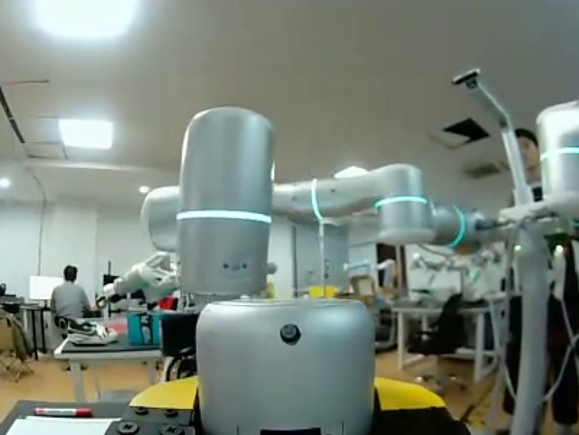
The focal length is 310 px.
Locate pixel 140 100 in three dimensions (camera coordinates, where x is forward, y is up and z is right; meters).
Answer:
(2.375, 1.078, -1.321)

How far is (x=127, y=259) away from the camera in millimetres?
4416

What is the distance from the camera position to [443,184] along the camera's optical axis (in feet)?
15.27

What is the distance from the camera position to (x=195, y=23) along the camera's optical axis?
1.65 m

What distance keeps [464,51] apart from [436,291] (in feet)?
8.73

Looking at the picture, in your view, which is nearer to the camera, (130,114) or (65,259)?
(130,114)

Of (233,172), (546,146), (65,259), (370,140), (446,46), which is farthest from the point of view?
(65,259)

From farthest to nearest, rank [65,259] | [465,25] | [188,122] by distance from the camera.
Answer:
[65,259] > [188,122] > [465,25]

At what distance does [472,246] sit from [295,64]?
6.193 feet

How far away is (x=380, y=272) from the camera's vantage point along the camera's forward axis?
5.50 metres

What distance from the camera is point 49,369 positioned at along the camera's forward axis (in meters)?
2.59

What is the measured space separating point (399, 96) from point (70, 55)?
8.936ft

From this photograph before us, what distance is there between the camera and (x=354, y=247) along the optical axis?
220.37 inches

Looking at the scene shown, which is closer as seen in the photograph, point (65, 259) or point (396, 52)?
point (396, 52)

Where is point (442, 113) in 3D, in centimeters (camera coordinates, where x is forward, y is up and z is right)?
(266.1, 107.2, 150.7)

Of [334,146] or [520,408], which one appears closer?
[520,408]

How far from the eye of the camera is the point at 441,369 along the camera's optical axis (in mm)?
2694

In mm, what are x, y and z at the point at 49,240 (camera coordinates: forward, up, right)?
(3843, -256, -3891)

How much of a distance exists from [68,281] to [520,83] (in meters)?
5.41

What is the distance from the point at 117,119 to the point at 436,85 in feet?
9.71

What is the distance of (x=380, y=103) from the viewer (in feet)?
8.59

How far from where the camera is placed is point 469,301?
2620 mm

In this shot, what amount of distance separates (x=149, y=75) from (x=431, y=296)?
145.15 inches
